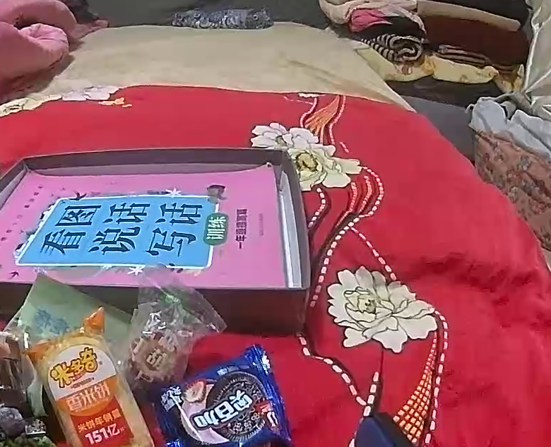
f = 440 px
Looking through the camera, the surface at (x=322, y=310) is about 0.310 m away.
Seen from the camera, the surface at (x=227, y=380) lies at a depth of 0.221 m.
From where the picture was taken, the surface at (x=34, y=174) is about 0.448 m away.
